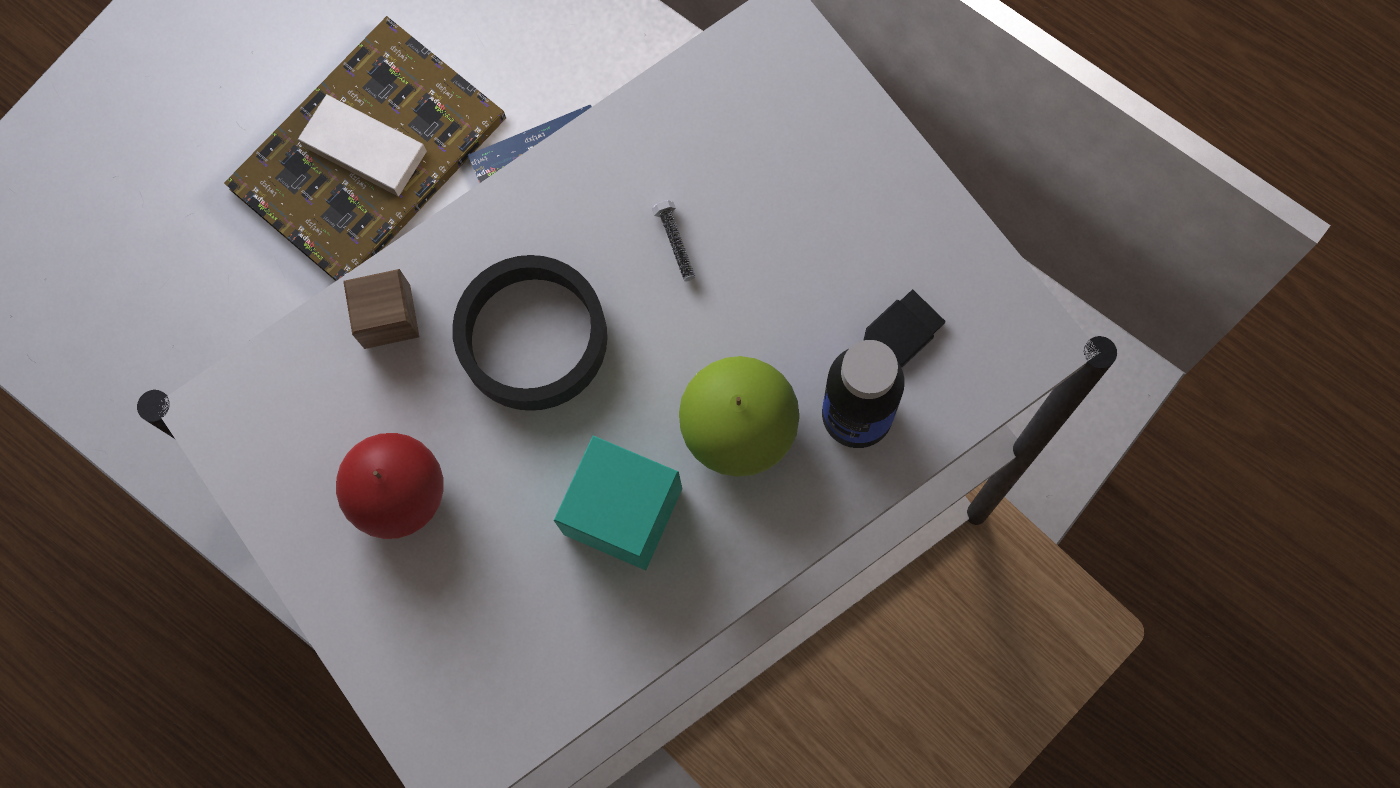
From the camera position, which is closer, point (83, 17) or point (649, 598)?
point (649, 598)

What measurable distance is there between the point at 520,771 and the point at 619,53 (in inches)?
36.64

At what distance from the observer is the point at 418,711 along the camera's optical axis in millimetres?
965

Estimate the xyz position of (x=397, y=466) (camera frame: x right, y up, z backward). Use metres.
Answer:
(-0.173, -0.041, -0.943)

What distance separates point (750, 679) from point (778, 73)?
661 mm

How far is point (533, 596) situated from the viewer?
97.9cm

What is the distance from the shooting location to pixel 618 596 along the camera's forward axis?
38.47 inches

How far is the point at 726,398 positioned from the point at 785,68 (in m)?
0.245

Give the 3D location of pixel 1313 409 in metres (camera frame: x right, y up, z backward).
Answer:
(0.868, -0.022, -2.333)

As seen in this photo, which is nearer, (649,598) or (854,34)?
(649,598)

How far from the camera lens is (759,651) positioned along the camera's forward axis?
5.012 feet

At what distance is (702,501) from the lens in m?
0.989

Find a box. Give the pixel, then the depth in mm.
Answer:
[362, 145], 1634 mm

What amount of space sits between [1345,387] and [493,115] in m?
1.340

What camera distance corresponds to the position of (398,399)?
1.011 m

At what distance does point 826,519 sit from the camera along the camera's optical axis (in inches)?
38.75

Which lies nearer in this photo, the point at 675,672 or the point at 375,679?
the point at 375,679

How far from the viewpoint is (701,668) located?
49.04 inches
